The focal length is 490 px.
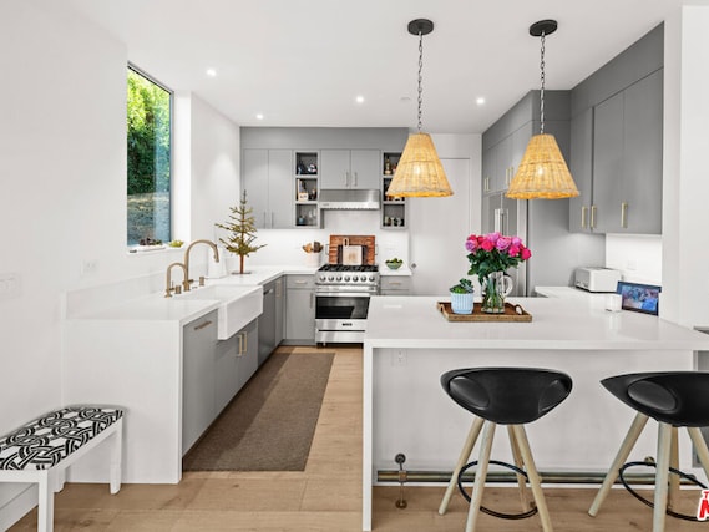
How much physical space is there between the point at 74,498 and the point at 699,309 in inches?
134

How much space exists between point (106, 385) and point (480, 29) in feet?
9.77

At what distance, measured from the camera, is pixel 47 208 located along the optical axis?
101 inches

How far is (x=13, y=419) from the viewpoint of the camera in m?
2.31

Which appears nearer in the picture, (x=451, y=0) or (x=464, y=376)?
(x=464, y=376)

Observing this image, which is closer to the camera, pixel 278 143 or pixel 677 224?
pixel 677 224

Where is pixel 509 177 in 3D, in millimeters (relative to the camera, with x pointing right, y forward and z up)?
(1549, 4939, 886)

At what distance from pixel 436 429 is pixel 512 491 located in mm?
498

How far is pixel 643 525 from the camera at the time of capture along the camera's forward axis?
2.27 metres

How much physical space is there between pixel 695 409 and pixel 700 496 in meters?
1.02

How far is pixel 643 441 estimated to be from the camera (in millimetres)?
2615

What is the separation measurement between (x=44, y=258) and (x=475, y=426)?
2274 millimetres

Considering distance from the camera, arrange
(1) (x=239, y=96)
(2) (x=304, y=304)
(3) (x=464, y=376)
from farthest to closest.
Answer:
(2) (x=304, y=304), (1) (x=239, y=96), (3) (x=464, y=376)

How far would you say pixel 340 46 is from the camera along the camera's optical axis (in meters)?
3.33

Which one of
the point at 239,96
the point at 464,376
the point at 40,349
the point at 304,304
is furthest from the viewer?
the point at 304,304

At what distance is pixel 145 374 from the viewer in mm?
2631

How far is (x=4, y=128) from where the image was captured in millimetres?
2272

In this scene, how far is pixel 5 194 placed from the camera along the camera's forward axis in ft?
7.49

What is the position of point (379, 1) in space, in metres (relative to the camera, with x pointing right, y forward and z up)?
(0.14, 2.68, 1.43)

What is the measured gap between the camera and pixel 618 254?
402 centimetres

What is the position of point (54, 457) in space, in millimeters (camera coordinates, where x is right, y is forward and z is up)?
(-1236, 2046, -790)

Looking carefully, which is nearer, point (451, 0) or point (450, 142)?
point (451, 0)

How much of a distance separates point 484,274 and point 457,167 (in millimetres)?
3884
